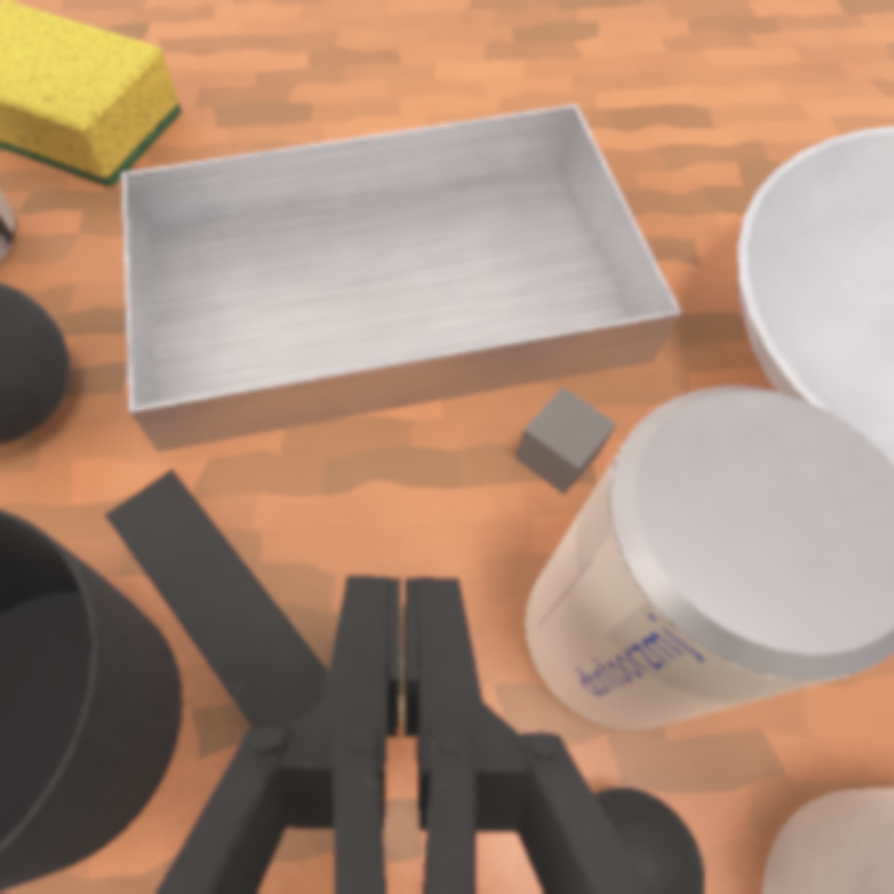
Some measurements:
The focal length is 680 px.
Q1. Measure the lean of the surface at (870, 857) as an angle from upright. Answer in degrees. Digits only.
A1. 1

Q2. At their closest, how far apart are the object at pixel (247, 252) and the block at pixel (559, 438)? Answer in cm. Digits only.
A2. 1.9

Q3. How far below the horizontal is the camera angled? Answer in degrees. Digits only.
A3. 63

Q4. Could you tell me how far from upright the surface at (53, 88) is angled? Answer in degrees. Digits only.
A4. 90

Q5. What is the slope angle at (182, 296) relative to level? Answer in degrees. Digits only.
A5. 0

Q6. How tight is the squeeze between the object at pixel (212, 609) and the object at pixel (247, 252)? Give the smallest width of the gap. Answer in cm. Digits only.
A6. 1.0

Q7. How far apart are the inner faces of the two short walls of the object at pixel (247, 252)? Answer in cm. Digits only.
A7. 21.7

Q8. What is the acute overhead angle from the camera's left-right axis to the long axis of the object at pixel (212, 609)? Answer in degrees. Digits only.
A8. 48

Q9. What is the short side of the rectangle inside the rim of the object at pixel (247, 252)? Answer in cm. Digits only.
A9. 12.8

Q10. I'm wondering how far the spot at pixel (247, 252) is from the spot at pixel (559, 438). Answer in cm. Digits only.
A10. 18.1

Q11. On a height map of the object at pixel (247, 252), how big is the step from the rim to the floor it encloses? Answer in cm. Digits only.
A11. 3.2

